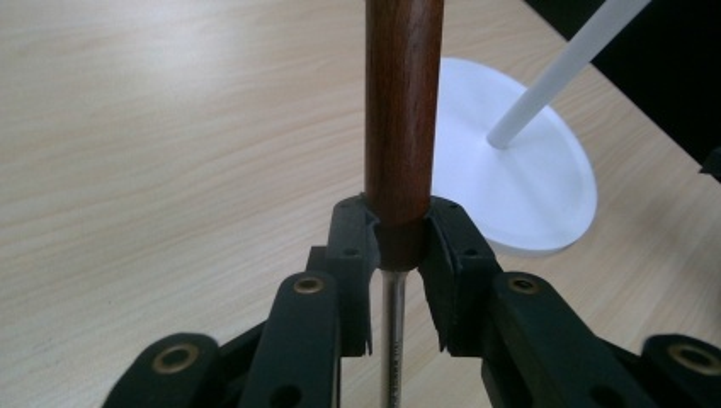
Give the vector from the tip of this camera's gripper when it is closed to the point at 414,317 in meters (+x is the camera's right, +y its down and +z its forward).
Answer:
(0.023, 0.062, 0.114)

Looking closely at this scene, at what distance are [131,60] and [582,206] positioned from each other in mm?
373

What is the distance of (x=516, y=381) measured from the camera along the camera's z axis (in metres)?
0.067

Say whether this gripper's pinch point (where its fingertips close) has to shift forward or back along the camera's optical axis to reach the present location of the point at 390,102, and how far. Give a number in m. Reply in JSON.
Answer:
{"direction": "back", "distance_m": 0.028}

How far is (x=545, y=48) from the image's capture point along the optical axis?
465 mm

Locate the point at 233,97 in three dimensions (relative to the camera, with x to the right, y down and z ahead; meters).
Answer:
(-0.094, -0.079, 0.273)

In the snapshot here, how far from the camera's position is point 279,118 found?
0.906 feet

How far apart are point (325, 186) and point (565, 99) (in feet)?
1.042

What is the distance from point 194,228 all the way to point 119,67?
0.138 meters

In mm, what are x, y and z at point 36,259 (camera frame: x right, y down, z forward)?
(-162, 27, 183)

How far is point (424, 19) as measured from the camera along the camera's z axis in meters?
0.079

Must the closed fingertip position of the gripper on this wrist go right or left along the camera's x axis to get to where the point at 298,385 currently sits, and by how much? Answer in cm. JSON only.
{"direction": "left", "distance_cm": 1.8}

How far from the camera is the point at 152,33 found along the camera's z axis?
281mm

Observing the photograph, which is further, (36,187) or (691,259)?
(691,259)

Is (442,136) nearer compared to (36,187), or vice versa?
(36,187)

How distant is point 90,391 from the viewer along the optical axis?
0.164 m

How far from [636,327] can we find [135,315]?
33.9cm

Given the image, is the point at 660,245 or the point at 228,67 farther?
the point at 660,245

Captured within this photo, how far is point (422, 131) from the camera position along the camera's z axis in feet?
0.290

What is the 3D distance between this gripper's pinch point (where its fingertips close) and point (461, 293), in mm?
40

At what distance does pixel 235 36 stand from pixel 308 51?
2.43 inches

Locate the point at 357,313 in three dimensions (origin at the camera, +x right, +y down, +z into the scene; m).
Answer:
(-0.001, 0.022, 0.076)

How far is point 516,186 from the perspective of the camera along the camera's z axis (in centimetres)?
30.1

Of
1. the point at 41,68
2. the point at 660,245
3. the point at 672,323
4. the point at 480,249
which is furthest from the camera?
the point at 660,245

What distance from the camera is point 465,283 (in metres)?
0.076

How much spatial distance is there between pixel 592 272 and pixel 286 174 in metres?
0.250

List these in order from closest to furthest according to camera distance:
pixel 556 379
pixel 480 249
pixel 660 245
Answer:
1. pixel 556 379
2. pixel 480 249
3. pixel 660 245
